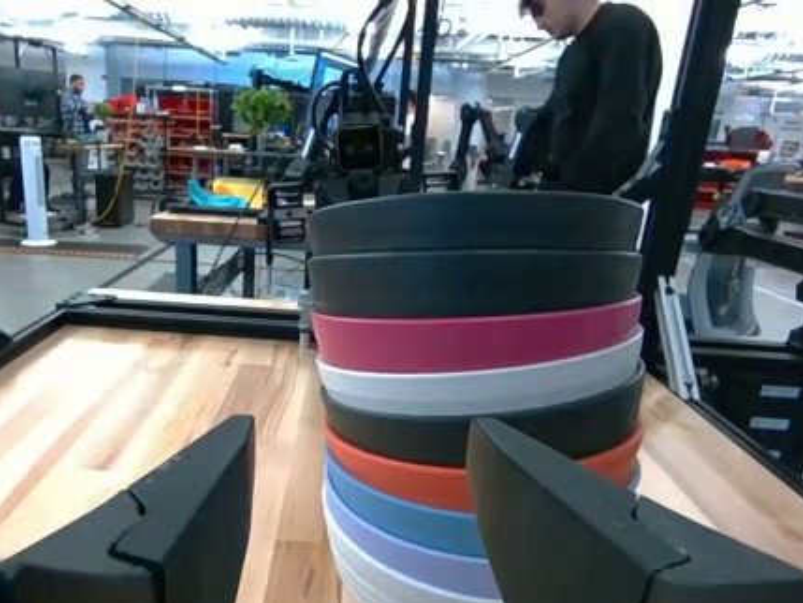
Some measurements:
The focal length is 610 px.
Tip to tip, the black bowl at (455, 221) measures about 12.9 cm.
The width of the black bowl at (455, 221) is 1.9 cm.
Along the camera's viewing axis, the white bowl at (485, 392) is 21.7 cm out.
